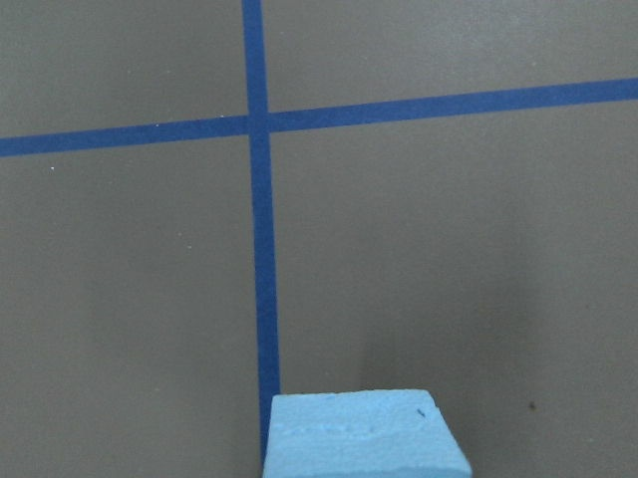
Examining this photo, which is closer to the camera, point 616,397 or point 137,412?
point 616,397

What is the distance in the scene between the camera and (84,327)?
8.79 inches

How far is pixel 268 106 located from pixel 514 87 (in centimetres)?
11.6

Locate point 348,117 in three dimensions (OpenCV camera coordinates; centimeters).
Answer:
(1.4, -5.8, 22.0)

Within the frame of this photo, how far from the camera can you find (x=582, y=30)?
21.1cm

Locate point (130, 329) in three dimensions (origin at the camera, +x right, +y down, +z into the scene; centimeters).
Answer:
(-9.1, 4.4, 22.0)

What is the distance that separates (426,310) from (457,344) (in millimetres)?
20

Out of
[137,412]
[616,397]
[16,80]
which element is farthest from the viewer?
[16,80]

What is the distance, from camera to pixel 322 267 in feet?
0.699

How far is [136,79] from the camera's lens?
0.235 metres

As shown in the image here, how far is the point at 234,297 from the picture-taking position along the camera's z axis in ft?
0.709

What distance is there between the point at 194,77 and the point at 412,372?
17.7 cm

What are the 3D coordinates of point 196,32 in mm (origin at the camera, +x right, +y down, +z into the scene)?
(-62, -105, 234)

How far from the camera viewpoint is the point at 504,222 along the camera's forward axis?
0.675ft

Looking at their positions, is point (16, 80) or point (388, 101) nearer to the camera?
point (388, 101)

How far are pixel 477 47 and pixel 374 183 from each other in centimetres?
8.1

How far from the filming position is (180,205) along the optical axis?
225 mm

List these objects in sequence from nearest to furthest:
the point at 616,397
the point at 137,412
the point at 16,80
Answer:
the point at 616,397
the point at 137,412
the point at 16,80

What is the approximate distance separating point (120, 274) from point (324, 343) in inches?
4.14

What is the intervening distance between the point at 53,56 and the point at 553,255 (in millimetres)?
268

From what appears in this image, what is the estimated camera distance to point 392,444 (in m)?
0.129

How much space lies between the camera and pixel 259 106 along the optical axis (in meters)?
0.226

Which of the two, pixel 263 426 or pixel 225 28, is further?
pixel 225 28
